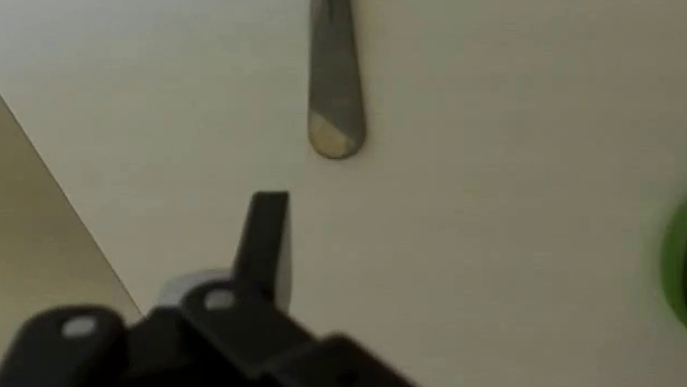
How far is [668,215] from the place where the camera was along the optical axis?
0.23 meters

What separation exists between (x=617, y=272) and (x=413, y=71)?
89 mm

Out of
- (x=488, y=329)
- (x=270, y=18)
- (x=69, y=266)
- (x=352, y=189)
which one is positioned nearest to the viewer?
(x=270, y=18)

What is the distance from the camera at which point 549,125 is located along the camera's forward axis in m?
0.23

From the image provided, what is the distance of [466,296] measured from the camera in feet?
0.84

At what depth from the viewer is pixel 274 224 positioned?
0.468ft

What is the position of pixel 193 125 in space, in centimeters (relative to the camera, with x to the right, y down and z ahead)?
(-4.4, -2.0, 23.5)

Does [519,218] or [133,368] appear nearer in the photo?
[133,368]

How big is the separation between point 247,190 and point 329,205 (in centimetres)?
2.5

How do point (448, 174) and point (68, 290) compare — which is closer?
point (448, 174)

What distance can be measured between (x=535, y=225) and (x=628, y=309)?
4.2 centimetres

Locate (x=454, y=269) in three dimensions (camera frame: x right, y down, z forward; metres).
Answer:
(0.034, 0.023, 0.251)

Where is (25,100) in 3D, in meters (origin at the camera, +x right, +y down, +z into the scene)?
(-0.093, -0.027, 0.236)

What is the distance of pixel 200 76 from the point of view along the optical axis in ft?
0.74

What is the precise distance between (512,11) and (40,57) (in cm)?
13.3

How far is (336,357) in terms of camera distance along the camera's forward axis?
9.8cm

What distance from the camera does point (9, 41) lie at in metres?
0.23

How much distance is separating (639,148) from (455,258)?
6.3 centimetres

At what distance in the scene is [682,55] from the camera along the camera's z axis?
0.21 meters

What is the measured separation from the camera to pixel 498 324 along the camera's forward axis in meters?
0.26

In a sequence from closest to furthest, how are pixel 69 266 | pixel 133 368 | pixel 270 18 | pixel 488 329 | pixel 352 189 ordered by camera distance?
pixel 133 368, pixel 270 18, pixel 352 189, pixel 488 329, pixel 69 266

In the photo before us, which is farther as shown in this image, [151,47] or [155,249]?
[155,249]

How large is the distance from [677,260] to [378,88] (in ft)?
0.33
